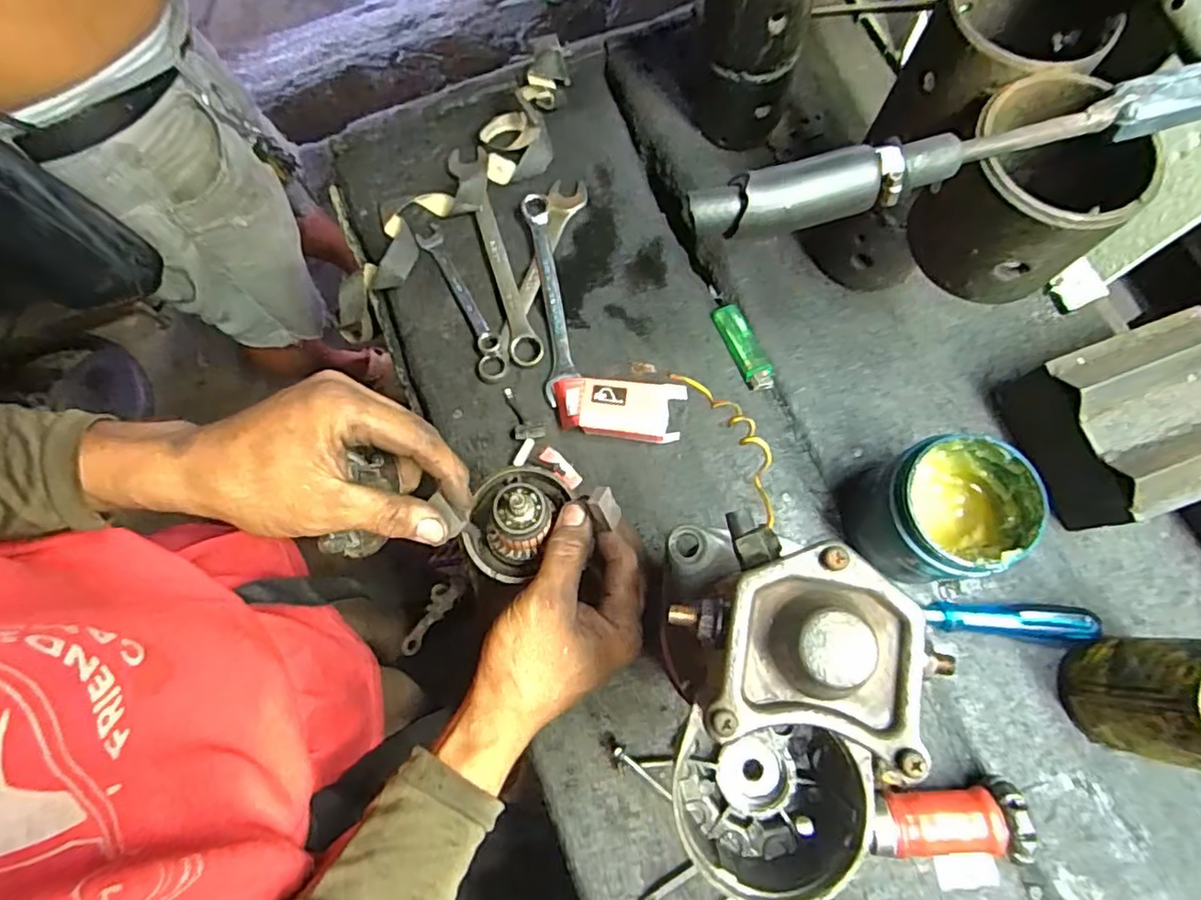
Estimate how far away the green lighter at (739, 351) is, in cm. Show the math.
Edge pixels: (721, 304), (766, 389)
Actual size across the view ≈ 8.1 cm
Size in pixels = √((766 - 721)² + (389 - 304)²) = 96 px
Focal length ≈ 620 px
Distance from the camera = focal length × actual size / size in pixels = 620 × 8.1 / 96 = 52.3 cm
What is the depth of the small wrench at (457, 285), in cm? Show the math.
Edge pixels: (428, 231), (499, 354)
Actual size across the view ≈ 12.6 cm
Size in pixels = √((499 - 428)² + (354 - 231)²) = 142 px
Distance from the camera = focal length × actual size / size in pixels = 620 × 12.6 / 142 = 55.0 cm
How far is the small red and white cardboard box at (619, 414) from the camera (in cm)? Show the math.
Edge pixels: (551, 390), (687, 400)
Actual size across the view ≈ 11.0 cm
Size in pixels = √((687 - 551)² + (400 - 390)²) = 136 px
Distance from the camera = focal length × actual size / size in pixels = 620 × 11.0 / 136 = 50.1 cm
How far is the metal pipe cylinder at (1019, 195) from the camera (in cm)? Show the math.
Edge pixels: (915, 264), (1106, 84)
Actual size across the view ≈ 13.9 cm
Size in pixels = √((1106 - 915)² + (264 - 84)²) = 262 px
Distance from the camera = focal length × actual size / size in pixels = 620 × 13.9 / 262 = 32.9 cm
